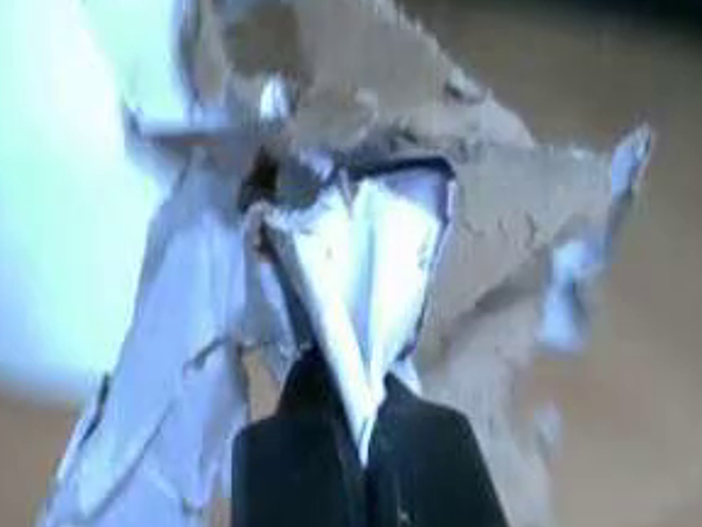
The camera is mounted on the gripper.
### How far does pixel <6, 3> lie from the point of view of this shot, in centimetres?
32.9 cm

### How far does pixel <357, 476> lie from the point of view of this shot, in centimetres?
11.7 cm

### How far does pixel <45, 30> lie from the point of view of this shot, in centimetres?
33.6 cm

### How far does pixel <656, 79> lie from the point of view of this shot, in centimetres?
78.5 cm

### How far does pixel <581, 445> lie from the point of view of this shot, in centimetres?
49.2 cm

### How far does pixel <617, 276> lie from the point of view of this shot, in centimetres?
59.7 cm

